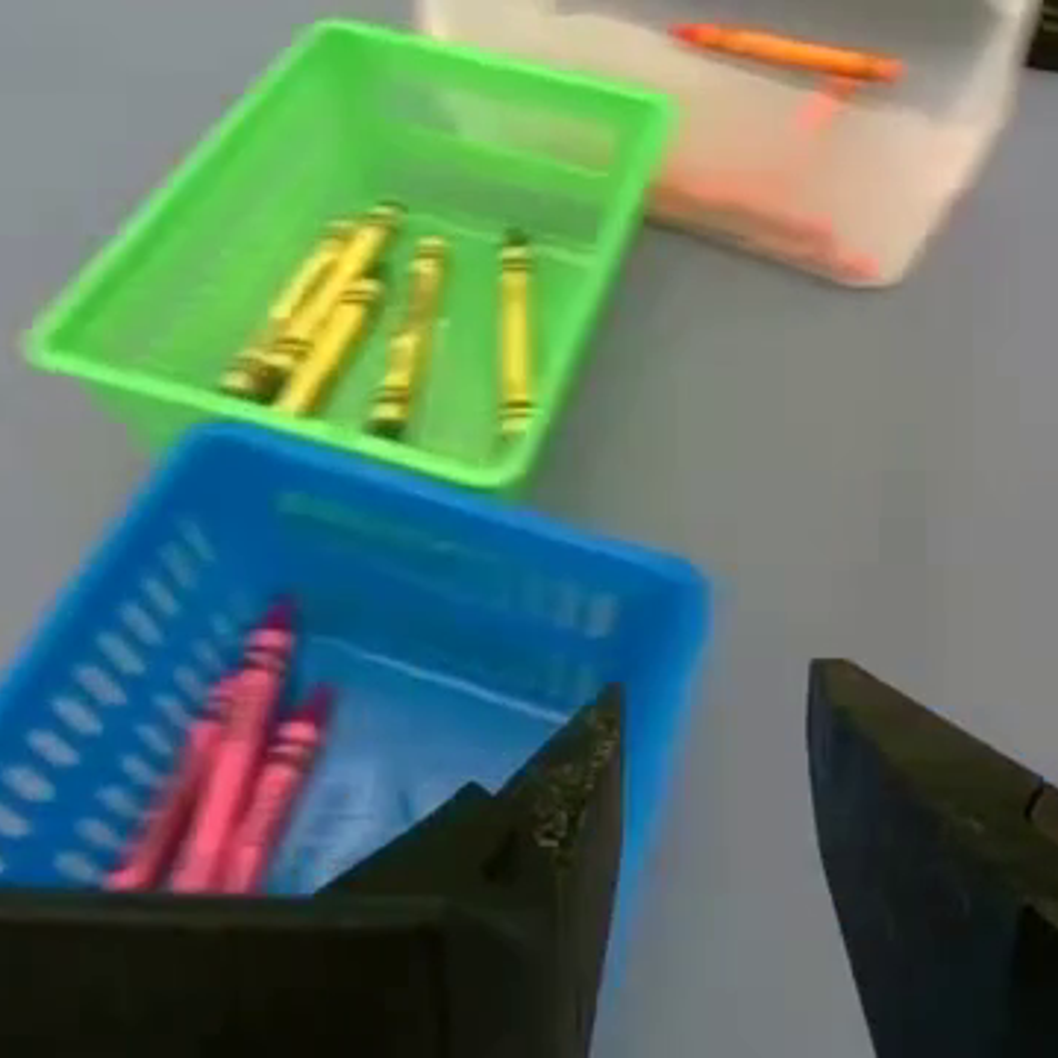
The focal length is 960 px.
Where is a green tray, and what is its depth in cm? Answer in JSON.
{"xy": [451, 130], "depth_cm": 29.6}
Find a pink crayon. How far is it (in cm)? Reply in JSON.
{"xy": [298, 733], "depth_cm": 21.1}
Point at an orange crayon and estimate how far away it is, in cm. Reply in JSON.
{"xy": [777, 48], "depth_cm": 37.0}
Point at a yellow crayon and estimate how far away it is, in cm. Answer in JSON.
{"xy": [392, 412], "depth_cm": 26.0}
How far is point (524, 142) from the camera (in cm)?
29.3
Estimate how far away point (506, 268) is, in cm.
29.6
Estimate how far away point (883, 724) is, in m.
0.086
